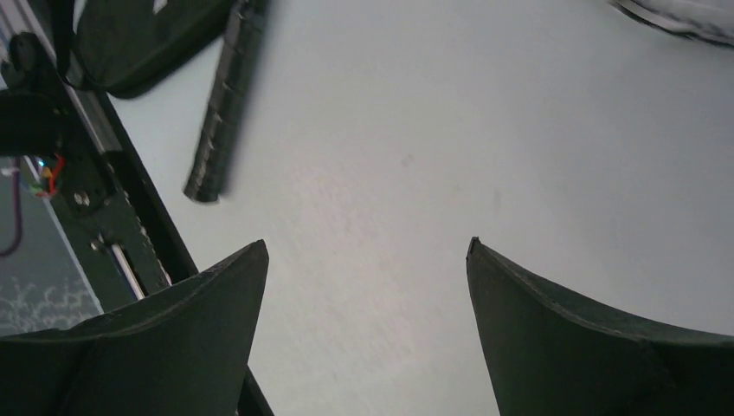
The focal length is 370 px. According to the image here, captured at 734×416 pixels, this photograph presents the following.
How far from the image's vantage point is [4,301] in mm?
506

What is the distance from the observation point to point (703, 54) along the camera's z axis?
0.199 metres

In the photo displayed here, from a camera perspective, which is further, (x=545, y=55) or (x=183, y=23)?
(x=183, y=23)

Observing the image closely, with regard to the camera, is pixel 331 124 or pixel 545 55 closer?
pixel 545 55

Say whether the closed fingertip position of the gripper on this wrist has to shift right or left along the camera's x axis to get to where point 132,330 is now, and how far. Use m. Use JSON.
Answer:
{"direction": "left", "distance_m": 0.041}

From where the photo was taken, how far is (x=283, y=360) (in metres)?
0.344

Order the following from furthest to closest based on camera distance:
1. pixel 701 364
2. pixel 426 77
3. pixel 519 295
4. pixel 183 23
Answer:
pixel 183 23
pixel 426 77
pixel 519 295
pixel 701 364

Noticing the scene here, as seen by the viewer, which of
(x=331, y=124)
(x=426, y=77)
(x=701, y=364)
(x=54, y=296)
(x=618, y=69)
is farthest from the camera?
(x=54, y=296)

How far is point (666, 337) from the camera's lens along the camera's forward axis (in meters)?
0.060

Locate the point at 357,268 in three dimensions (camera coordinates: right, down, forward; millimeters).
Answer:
(-10, 48, 299)

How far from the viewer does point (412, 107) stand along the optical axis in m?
0.263

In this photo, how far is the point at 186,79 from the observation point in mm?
334

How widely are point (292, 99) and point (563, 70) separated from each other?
19.4cm

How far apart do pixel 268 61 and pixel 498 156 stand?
0.195 meters

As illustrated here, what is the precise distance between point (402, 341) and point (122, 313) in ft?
0.791

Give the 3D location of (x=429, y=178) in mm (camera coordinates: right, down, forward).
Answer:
(42, -21, 266)

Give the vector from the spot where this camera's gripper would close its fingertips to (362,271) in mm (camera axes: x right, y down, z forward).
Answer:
(-5, 34, 149)

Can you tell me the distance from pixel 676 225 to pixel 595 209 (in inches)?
1.67

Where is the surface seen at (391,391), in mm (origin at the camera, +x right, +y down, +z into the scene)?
(17, 150, 304)

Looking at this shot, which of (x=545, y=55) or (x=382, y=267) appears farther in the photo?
(x=382, y=267)

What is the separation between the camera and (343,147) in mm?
288

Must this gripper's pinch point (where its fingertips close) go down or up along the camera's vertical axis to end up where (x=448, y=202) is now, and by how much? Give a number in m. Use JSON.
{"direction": "up", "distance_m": 0.021}

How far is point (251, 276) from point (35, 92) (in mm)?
435

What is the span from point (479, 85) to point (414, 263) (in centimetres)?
13.2

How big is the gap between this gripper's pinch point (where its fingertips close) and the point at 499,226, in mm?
137

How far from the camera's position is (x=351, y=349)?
0.313 m

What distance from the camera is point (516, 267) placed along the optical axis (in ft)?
0.379
